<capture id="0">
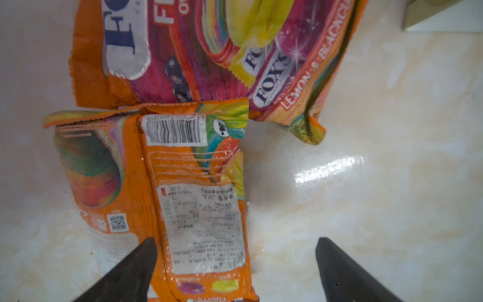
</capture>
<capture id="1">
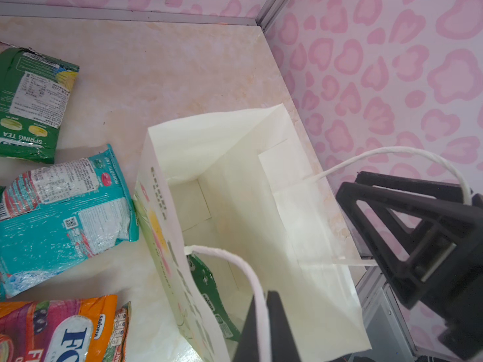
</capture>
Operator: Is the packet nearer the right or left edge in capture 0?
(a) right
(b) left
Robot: b
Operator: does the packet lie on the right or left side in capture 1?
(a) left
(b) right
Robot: a
